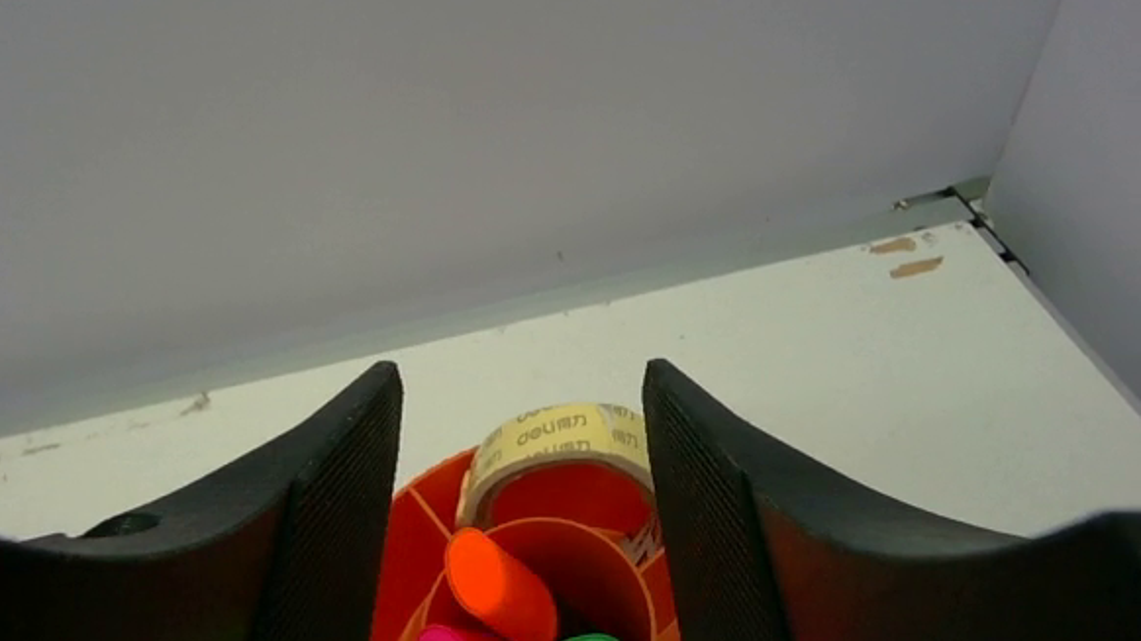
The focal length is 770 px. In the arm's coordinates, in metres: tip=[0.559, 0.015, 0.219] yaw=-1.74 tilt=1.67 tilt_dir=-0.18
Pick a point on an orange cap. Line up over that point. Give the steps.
Orange cap: pixel (495, 585)
Where the gripper would land: (579, 595)
Error right in the picture ≈ -0.019 m
Error up in the picture ≈ -0.010 m
Picture right, in the arm's axes = (cos(yaw), sin(yaw)) = (cos(-1.74), sin(-1.74)) = (-0.168, -0.986)
Picture up, in the arm's axes = (-sin(yaw), cos(yaw)) = (0.986, -0.168)
Move = error right * picture right + error up * picture up = -0.019 * (-0.168, -0.986) + (-0.010) * (0.986, -0.168) = (-0.007, 0.020) m
Goal = tip + move = (0.559, 0.015) + (-0.007, 0.020) = (0.552, 0.035) m
Distance to move = sqrt((-0.007)^2 + 0.020^2) = 0.021 m
Lined up already (within 0.02 m)? 0.021 >= 0.02, so no
